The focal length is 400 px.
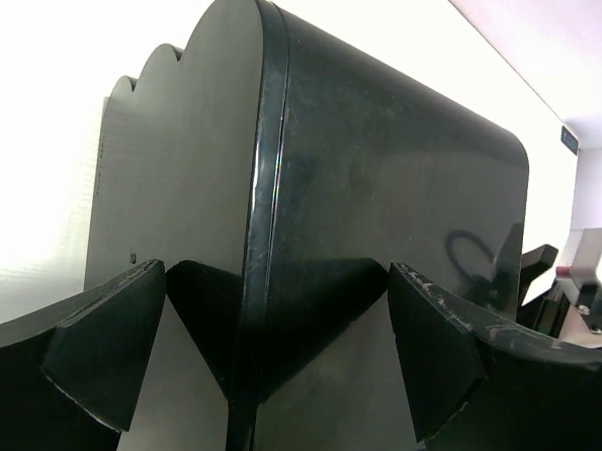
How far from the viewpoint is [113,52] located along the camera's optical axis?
251 mm

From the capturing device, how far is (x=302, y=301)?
0.120m

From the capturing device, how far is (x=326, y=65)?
12.2 centimetres

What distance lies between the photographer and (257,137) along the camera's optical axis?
4.23 inches

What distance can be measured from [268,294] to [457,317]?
0.049 metres

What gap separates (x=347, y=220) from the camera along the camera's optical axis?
0.433 ft

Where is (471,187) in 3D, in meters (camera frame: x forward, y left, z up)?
(0.187, -0.080, 0.018)

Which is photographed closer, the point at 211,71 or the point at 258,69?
the point at 258,69

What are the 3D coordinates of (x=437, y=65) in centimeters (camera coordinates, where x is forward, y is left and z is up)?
(48.4, -16.6, 19.5)

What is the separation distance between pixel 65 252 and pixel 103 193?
0.156 feet

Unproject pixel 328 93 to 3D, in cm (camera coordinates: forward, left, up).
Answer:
(12.3, -0.8, 4.1)

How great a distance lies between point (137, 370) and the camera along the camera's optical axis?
0.121 meters

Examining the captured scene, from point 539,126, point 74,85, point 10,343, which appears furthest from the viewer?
point 539,126

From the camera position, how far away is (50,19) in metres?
0.227

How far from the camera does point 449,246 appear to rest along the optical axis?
0.177 meters

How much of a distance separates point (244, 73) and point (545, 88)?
74.5cm

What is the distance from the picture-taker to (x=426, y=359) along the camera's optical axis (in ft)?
0.349

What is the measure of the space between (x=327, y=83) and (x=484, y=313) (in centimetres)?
7.9

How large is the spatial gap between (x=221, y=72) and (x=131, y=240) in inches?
3.78

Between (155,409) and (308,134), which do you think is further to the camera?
(155,409)

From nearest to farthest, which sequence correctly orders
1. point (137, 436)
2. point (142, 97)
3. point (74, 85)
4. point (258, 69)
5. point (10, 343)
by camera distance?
point (10, 343) → point (258, 69) → point (137, 436) → point (142, 97) → point (74, 85)

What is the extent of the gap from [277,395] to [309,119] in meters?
0.082

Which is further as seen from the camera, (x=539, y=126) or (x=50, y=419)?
(x=539, y=126)
